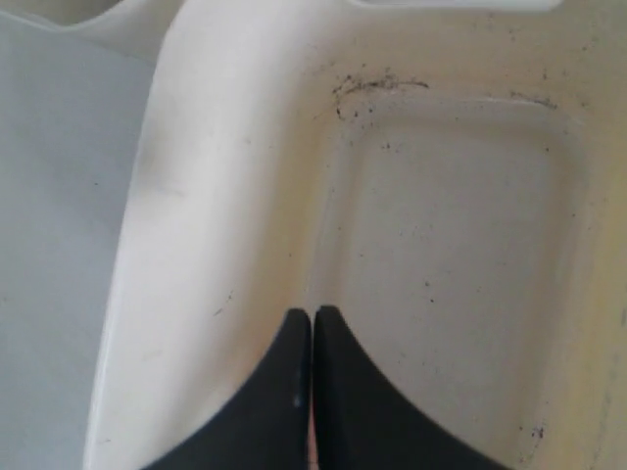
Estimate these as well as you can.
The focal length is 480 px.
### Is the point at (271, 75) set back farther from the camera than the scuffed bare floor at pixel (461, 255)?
nope

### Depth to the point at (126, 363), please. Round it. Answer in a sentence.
I'd estimate 19 cm.

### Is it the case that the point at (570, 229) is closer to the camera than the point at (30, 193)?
yep

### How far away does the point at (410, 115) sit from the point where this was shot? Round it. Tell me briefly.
Depth: 28 cm.

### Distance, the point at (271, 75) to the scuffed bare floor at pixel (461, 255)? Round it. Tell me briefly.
Best guess: 14 cm.

